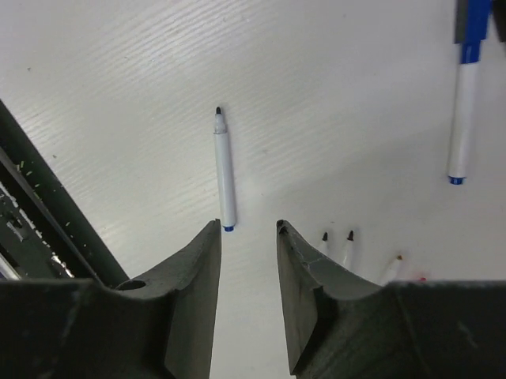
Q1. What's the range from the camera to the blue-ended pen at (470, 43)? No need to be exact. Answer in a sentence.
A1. Measured from the camera, the blue-ended pen at (470, 43) is 163 mm away.

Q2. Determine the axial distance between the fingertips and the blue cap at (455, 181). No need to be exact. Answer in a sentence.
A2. The remaining forward travel before the fingers are even with the blue cap at (455, 181) is 44 mm.

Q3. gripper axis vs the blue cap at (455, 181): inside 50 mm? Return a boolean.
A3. False

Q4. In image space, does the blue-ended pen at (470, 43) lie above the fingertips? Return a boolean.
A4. True.

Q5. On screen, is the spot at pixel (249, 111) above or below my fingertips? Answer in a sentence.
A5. The spot at pixel (249, 111) appears above the fingertips in the photo.

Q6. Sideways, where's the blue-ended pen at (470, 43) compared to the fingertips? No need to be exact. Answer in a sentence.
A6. The arm's lateral step to align the jaws with the blue-ended pen at (470, 43) is 118 mm to the right.

